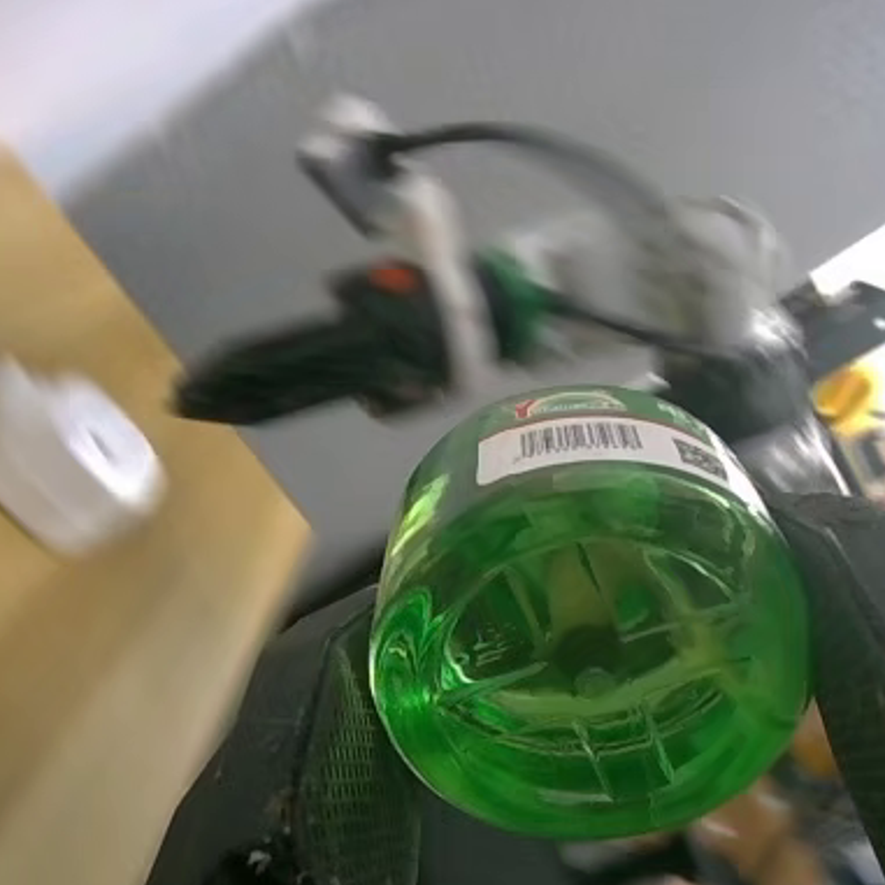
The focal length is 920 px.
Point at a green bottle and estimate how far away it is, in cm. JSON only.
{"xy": [591, 658], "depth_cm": 9.1}
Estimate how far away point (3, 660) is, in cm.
30.7
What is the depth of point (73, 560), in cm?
36.3
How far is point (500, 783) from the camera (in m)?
0.093
